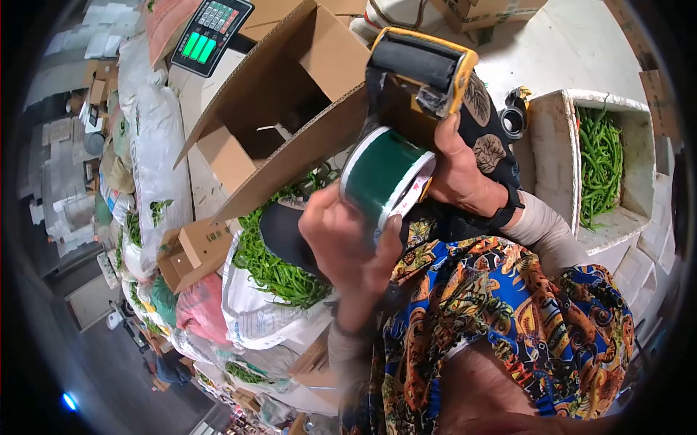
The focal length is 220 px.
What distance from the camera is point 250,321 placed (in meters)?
0.817

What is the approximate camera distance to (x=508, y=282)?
191 mm

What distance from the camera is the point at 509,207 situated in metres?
0.220

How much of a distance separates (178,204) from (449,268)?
1125 mm

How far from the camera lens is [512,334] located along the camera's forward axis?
12.8 cm

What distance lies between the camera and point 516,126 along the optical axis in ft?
1.710

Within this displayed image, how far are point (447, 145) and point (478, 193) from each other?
3.50 inches

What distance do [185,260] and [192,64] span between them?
997 millimetres

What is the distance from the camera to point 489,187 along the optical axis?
0.209 m

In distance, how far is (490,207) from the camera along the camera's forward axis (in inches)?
8.69

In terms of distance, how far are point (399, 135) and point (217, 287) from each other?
115.9 cm

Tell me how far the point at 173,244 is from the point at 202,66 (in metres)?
0.805

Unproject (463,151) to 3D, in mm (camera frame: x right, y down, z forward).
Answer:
(93, -44, 161)

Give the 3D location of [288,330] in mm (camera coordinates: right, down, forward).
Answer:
(-233, 481, 732)

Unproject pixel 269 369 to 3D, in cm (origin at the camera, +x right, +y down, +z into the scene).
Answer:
(-46.8, 96.0, 97.3)

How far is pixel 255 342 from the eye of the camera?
830mm

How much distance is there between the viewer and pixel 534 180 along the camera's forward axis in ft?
1.771
